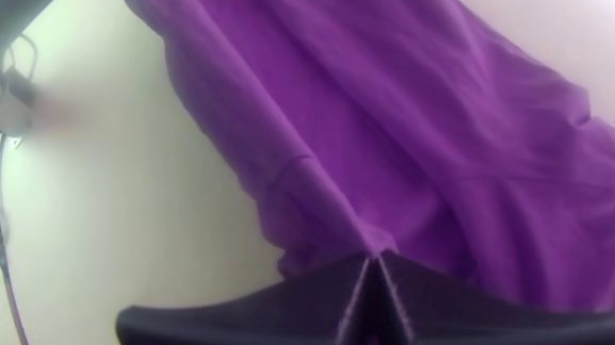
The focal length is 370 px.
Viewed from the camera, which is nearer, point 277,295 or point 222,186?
point 277,295

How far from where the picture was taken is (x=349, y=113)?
0.25 m

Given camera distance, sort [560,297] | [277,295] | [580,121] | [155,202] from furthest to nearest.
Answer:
[155,202]
[580,121]
[560,297]
[277,295]

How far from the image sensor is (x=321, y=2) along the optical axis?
29.4cm

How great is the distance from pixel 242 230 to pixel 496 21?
279 mm

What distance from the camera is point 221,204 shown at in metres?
0.28

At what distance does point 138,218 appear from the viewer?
29.2cm

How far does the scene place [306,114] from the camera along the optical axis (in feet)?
0.86

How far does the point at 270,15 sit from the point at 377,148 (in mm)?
166

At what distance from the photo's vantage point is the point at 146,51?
1.200 feet

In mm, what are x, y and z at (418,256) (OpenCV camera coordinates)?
(63, 49, 201)

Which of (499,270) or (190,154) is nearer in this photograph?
(499,270)

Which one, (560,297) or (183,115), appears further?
(183,115)

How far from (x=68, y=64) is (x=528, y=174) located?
0.53 m

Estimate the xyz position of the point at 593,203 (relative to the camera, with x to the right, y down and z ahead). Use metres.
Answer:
(0.164, 0.020, 0.165)

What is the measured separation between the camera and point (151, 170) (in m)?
0.30

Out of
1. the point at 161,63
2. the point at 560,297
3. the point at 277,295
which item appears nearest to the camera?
the point at 277,295

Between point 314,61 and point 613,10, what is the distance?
12.48 inches

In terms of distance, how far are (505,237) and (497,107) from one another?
89 millimetres

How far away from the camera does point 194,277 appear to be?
26.1cm

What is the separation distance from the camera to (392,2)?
26.8 centimetres

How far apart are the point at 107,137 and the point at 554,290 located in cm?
39.5

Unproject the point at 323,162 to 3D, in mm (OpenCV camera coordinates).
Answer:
(11, -7, 244)
